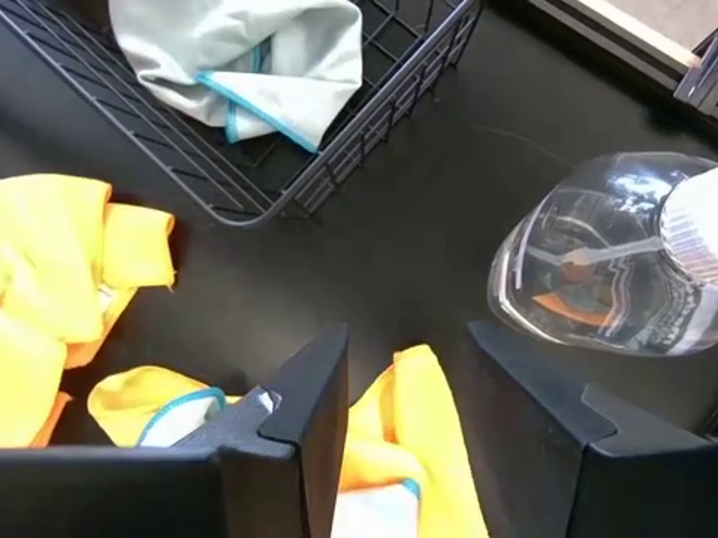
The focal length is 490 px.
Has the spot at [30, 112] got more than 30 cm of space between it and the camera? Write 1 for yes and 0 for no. 1
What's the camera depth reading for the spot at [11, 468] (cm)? The depth is 3.4 cm.
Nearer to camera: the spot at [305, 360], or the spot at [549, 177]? Looks like the spot at [305, 360].
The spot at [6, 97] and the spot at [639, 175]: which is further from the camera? The spot at [6, 97] is further.
